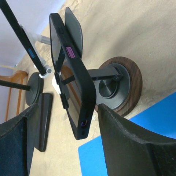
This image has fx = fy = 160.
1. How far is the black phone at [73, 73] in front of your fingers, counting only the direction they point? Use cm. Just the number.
0.6
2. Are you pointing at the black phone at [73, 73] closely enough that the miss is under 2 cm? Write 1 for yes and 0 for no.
0
